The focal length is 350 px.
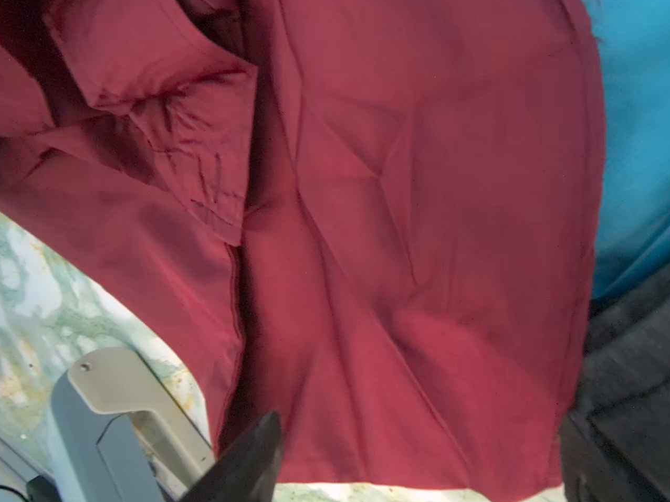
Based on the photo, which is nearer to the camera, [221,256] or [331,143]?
[331,143]

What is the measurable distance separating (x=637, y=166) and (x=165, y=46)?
15.8cm

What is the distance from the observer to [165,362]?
0.273 metres

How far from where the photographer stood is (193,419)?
270 millimetres

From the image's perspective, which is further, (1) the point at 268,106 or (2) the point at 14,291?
(2) the point at 14,291

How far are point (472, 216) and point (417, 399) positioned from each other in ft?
0.225

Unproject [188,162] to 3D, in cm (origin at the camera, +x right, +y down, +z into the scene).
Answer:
(-6.2, -3.8, 17.4)

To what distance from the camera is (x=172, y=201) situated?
20.7 centimetres

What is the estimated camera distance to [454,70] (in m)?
0.095

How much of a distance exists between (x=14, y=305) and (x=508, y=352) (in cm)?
42.9

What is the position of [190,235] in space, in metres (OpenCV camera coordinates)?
(-0.068, -0.008, 0.197)

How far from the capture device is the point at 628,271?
0.305 ft

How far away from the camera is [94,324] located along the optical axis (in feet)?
1.034

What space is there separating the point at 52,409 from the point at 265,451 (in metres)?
0.215

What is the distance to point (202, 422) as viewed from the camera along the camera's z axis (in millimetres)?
265

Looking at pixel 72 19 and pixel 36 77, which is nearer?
pixel 72 19

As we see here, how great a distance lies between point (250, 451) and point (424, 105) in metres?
0.096

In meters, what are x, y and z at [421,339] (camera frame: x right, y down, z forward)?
(0.031, 0.029, 0.120)

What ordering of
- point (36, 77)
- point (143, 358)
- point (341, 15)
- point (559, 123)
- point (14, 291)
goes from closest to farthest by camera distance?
point (559, 123) < point (341, 15) < point (36, 77) < point (143, 358) < point (14, 291)

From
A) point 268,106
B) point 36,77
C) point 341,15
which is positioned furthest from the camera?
point 36,77

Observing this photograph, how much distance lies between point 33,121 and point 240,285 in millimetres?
105

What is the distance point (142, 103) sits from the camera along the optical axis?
17.3cm

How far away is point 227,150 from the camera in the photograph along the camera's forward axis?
157 millimetres
